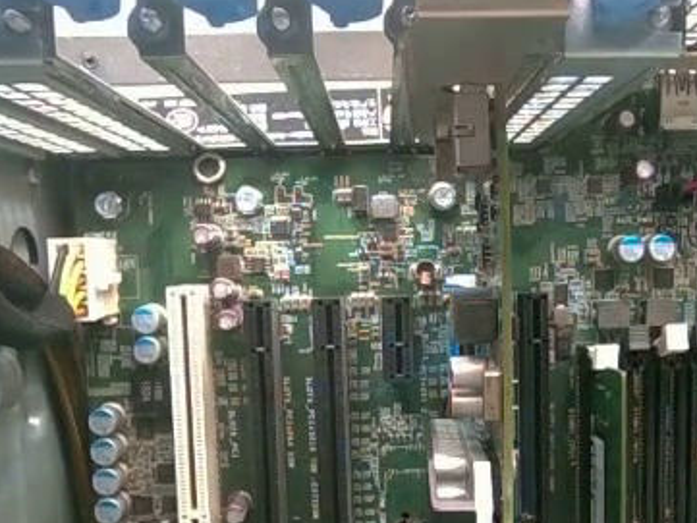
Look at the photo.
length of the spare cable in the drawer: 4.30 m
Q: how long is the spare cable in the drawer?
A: the spare cable in the drawer is 4.30 m long.
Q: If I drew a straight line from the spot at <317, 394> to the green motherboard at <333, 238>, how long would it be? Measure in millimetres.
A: 48 millimeters.
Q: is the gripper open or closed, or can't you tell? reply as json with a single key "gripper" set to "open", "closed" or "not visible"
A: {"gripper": "not visible"}
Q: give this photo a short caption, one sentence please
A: a look inside a computer case at a green motherboard with its expansion slots.
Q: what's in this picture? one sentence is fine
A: it shows the inside of a desktop computer, with a green circuit board, a white slot and several black ones, a card standing upright, and metal slot covers along the top.
